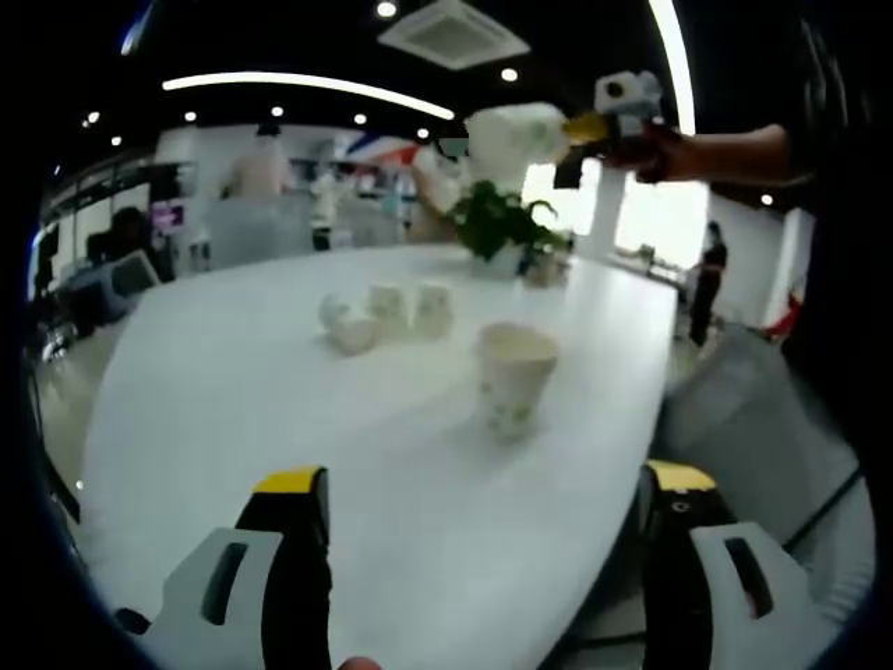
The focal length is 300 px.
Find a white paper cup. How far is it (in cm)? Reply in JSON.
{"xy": [519, 356], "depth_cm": 23.1}
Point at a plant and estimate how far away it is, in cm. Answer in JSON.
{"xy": [489, 217], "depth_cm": 80.0}
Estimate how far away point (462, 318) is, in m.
0.555
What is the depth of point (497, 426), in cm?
26.6
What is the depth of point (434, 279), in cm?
79.5
